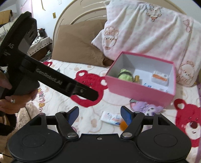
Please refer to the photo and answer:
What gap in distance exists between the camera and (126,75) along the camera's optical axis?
0.369m

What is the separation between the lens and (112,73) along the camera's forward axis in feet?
1.402

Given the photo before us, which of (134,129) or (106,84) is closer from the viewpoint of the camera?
(134,129)

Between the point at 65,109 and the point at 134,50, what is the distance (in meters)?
0.456

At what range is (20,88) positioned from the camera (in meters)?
0.106

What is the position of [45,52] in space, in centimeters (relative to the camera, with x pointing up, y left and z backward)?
(56.9, 88.2, -128.6)

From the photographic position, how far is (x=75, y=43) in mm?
623

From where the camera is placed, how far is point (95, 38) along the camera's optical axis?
0.520 m

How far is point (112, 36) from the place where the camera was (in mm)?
459

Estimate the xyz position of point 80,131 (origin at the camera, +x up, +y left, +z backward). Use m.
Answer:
(-0.172, 0.072, -0.328)

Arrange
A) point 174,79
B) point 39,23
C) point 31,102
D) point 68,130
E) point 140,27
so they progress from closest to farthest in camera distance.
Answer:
1. point 68,130
2. point 174,79
3. point 140,27
4. point 31,102
5. point 39,23

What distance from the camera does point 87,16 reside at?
598mm

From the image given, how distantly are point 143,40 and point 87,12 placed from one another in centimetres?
50.4

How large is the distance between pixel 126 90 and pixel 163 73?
0.765 feet

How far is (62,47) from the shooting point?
701mm

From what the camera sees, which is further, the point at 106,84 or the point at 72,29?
the point at 72,29

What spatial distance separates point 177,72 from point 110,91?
0.367m

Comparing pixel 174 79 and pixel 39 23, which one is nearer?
pixel 174 79

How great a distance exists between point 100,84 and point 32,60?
1.342 feet

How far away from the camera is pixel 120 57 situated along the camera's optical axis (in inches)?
18.49

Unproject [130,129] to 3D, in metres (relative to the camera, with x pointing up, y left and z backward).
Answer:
(-0.032, -0.024, -0.064)

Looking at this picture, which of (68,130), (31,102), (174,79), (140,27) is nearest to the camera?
(68,130)

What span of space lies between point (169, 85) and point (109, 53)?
0.370m
